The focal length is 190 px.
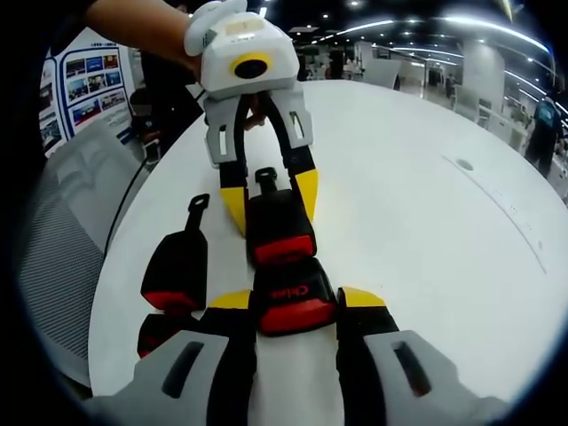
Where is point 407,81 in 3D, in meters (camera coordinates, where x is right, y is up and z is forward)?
(3.067, 3.371, 3.243)

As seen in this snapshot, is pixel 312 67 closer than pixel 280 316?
No

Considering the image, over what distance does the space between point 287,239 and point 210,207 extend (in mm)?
138

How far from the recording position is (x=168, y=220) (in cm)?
21.6

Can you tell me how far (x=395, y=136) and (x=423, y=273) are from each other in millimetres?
322

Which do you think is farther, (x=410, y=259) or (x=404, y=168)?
(x=404, y=168)

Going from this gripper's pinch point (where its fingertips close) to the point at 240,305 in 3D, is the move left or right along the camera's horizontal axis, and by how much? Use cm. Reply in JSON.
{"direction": "left", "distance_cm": 2.9}

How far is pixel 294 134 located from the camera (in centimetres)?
15.7

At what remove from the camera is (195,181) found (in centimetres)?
28.3

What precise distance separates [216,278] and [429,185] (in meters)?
0.296

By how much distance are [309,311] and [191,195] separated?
23.4cm

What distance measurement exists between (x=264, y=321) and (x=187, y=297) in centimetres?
5.8

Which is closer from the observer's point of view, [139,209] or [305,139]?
[305,139]

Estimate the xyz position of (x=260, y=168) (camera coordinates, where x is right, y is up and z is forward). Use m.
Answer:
(-0.044, 0.067, 0.284)

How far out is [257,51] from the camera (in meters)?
0.090

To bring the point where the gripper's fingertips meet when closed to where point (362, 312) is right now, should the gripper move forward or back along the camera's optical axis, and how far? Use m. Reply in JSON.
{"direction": "back", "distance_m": 0.048}

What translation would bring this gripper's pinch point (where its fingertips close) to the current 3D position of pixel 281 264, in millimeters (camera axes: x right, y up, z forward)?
(-9, 24, 6)

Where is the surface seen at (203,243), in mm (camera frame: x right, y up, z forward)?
(-83, -31, 168)

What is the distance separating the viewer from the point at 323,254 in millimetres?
159

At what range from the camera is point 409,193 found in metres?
0.211

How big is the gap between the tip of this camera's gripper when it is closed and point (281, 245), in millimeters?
39

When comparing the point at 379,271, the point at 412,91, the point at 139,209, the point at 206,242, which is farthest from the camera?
the point at 412,91

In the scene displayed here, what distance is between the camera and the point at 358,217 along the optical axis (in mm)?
187

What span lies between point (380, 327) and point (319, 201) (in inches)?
6.37

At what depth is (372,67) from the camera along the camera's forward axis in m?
1.118

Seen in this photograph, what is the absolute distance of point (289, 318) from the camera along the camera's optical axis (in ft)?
0.324

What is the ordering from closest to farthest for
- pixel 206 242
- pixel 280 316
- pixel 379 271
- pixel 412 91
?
1. pixel 280 316
2. pixel 379 271
3. pixel 206 242
4. pixel 412 91
